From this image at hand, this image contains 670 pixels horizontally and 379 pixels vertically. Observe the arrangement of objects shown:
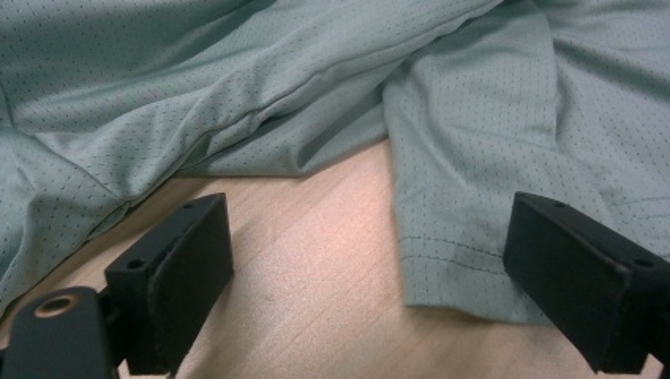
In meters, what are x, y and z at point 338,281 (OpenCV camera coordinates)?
(0.001, 0.027, 0.102)

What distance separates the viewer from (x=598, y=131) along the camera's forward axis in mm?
115

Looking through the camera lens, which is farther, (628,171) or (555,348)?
(628,171)

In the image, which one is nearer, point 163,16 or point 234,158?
point 234,158

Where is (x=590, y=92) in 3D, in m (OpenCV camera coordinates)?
(0.096, -0.037, 0.128)

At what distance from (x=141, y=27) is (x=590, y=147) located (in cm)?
16.2

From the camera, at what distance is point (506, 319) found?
0.085m

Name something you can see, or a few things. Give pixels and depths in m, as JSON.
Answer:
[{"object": "sleeve hem", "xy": [460, 261], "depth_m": 0.089}]

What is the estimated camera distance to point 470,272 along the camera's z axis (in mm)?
89

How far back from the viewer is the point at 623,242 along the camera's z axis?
6.5 cm

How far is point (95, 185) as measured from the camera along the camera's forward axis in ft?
0.326

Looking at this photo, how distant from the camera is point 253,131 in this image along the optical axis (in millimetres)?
104

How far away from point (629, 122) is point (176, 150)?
0.494ft

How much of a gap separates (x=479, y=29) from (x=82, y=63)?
0.150 m

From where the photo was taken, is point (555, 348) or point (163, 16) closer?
point (555, 348)

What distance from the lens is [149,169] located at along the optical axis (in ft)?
0.335

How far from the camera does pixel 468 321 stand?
0.086 meters
